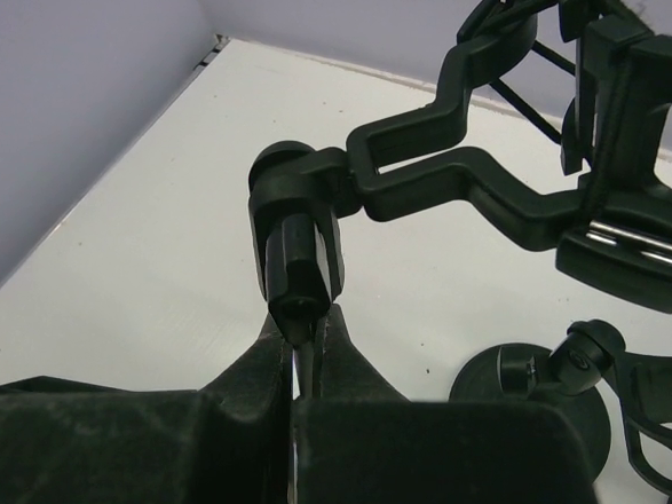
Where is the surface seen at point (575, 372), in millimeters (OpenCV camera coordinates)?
(110, 56, 206)

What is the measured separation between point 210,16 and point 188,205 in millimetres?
329

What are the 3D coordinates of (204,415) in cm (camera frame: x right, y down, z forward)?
(-1.1, 1.4, 3.7)

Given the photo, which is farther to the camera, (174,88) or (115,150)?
(174,88)

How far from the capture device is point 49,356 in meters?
0.45

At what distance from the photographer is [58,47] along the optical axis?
506mm

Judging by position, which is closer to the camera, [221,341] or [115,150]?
[221,341]

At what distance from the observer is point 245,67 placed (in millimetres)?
612

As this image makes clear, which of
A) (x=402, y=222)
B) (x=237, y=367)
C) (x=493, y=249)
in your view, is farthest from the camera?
(x=402, y=222)

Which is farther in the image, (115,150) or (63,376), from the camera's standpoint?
(115,150)

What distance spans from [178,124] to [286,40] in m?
0.19

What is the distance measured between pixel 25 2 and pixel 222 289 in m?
0.36

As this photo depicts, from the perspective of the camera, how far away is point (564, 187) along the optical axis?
439mm

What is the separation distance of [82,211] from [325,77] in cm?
34.3

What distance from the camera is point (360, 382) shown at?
84 mm

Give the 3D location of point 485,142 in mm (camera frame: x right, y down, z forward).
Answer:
(160, -116, 481)

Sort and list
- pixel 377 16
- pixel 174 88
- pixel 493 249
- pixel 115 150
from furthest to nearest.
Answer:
pixel 174 88, pixel 115 150, pixel 377 16, pixel 493 249

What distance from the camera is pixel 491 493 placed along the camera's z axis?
0.03m

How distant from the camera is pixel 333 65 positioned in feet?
1.91

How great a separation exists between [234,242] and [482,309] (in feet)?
0.84

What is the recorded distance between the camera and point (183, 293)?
457 millimetres

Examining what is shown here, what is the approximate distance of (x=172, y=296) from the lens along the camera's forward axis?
0.46 metres

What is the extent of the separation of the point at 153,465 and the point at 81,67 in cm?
63.2
